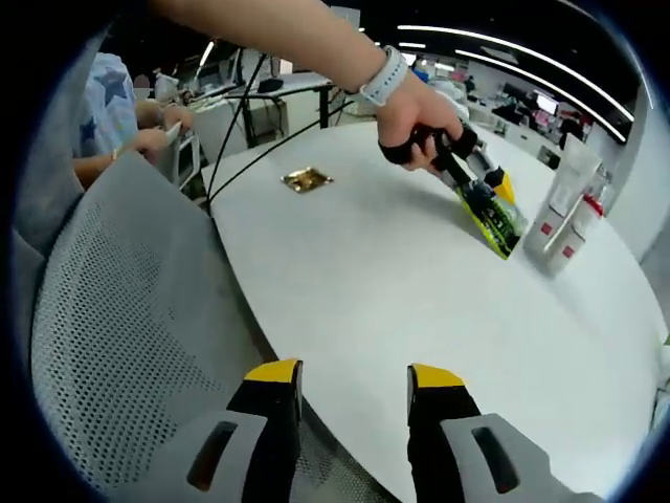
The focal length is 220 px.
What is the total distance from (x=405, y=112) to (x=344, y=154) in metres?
0.25

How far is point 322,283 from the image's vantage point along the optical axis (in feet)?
0.68

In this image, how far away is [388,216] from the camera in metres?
0.28

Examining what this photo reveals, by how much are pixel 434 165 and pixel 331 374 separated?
0.855 feet

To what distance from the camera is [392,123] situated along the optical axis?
0.17 meters

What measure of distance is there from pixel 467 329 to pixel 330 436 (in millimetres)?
150

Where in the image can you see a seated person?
(115, 115)

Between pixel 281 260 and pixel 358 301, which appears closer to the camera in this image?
pixel 358 301

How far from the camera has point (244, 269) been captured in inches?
8.43

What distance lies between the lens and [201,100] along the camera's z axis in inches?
46.26

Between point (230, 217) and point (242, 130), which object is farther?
point (242, 130)

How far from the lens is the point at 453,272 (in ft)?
0.73

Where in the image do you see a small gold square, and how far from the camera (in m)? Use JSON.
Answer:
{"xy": [308, 180], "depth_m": 0.328}

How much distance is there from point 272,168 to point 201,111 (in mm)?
1477

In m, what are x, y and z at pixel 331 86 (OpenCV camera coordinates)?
(-0.053, -0.523, 0.504)

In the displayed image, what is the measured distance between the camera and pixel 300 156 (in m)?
0.39

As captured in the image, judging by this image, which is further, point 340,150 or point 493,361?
point 340,150

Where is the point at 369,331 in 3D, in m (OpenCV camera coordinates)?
(0.017, 0.058, 0.179)

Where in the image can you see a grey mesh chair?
[126, 335]

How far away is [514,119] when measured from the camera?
4.902 ft

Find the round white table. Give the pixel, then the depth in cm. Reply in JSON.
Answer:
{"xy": [398, 283], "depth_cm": 21.1}
